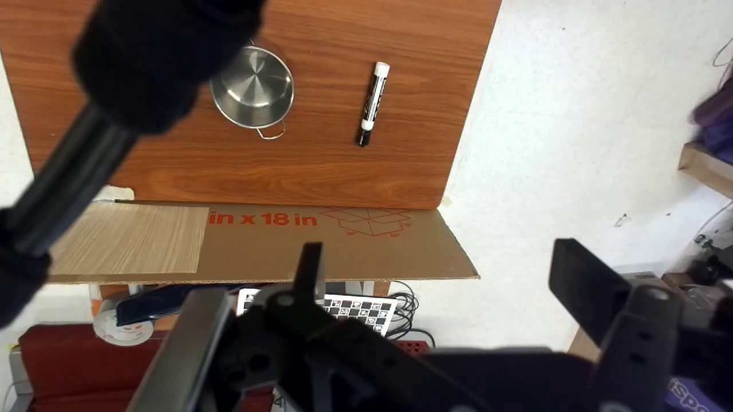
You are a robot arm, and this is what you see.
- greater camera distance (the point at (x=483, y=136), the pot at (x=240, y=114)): point at (x=483, y=136)
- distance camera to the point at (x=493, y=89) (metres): 1.293
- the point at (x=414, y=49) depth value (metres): 0.558
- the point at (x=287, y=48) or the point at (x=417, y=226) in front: point at (x=287, y=48)
